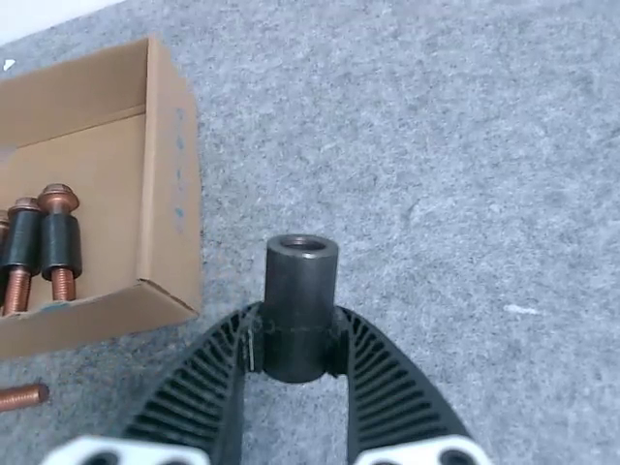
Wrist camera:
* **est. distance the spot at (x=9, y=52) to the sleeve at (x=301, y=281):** 16 inches.
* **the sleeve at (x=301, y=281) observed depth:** 4 inches.
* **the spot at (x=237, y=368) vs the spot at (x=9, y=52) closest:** The spot at (x=237, y=368).
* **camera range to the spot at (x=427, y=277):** 8 inches.
